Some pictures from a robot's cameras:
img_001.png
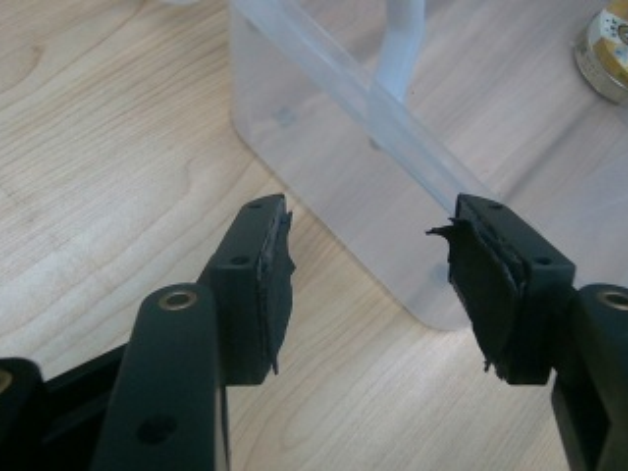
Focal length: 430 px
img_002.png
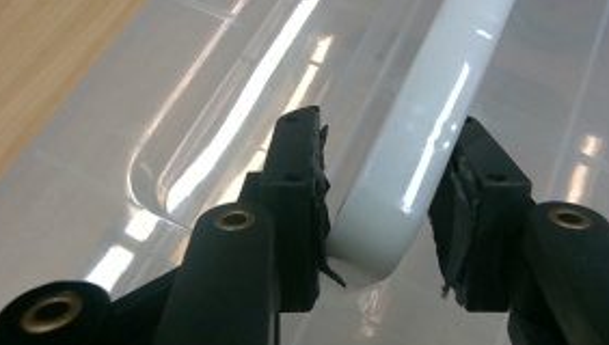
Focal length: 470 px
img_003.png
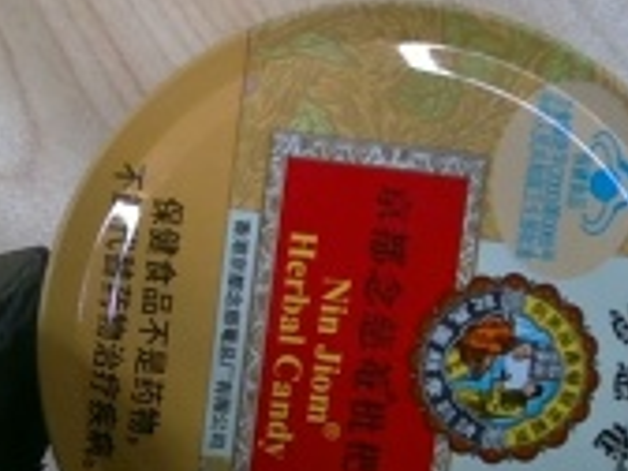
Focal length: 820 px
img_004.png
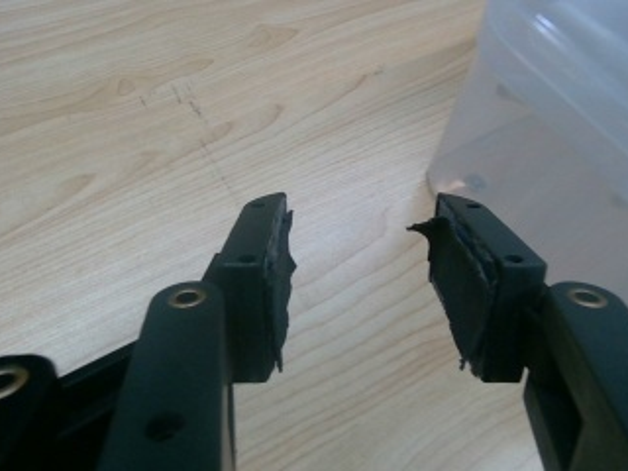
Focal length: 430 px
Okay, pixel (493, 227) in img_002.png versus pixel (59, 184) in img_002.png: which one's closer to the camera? Pixel (493, 227) in img_002.png sits closer.
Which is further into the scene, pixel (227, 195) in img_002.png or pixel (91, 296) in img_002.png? Pixel (227, 195) in img_002.png lies farther out.
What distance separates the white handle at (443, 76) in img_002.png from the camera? Close to 3.7 inches.
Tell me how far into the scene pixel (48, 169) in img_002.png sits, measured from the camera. It's about 13.4 inches away.
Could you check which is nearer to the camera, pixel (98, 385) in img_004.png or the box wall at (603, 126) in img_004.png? Looks like pixel (98, 385) in img_004.png.
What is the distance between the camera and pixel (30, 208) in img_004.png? The camera is 9.0 inches from pixel (30, 208) in img_004.png.
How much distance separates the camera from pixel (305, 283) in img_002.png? It's about 3.5 inches away.
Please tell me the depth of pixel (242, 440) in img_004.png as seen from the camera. I'd estimate 7.0 inches.
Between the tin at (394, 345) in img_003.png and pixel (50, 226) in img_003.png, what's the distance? Around 2.1 inches, point to point.
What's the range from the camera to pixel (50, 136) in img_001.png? About 8.3 inches.
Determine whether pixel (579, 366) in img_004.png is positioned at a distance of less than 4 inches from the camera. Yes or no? Yes
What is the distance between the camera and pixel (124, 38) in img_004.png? It's about 11.6 inches away.
